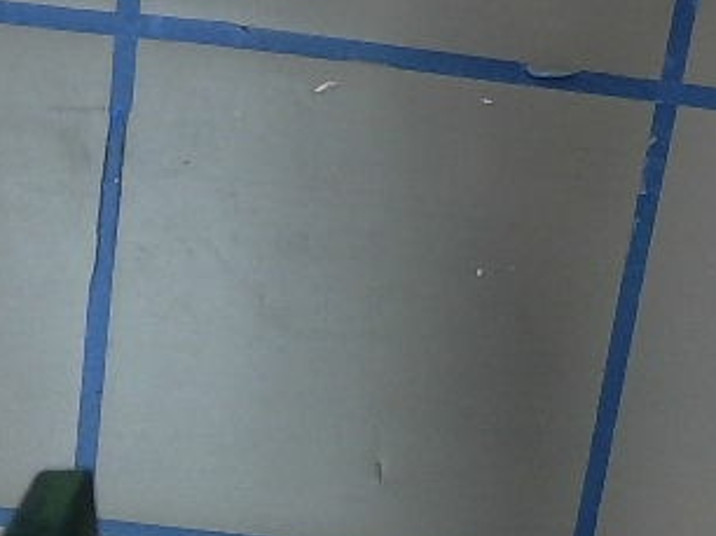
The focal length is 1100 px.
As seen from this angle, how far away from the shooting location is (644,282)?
1.652 feet

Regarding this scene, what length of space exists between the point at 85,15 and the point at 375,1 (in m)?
0.125

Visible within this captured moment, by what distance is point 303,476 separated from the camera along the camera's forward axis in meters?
0.521

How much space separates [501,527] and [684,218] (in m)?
0.170

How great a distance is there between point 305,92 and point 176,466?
0.186m

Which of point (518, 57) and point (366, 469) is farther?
point (366, 469)

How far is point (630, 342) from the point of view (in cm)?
51.0

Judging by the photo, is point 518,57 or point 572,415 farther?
point 572,415

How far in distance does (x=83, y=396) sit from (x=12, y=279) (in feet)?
0.206

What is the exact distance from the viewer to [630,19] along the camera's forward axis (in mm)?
473

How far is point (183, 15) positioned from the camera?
46.6cm

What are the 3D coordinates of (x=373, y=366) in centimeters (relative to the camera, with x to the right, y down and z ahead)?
(0.7, 4.5, 50.9)

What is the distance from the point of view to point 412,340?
0.506 meters

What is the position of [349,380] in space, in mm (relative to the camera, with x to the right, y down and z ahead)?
(-4, 52, 510)

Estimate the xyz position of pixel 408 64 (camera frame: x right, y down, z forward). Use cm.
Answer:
(2.2, -8.9, 47.5)

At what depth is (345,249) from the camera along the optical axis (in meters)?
0.495

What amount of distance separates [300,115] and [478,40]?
0.276ft

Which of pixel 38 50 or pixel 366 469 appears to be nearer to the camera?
pixel 38 50

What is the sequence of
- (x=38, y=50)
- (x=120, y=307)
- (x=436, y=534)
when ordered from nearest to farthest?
(x=38, y=50)
(x=120, y=307)
(x=436, y=534)

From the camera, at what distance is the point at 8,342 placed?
50.0 centimetres

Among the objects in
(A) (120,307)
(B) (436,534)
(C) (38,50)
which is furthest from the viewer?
(B) (436,534)

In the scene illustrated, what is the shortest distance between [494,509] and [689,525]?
0.095 metres

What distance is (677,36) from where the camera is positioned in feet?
1.560
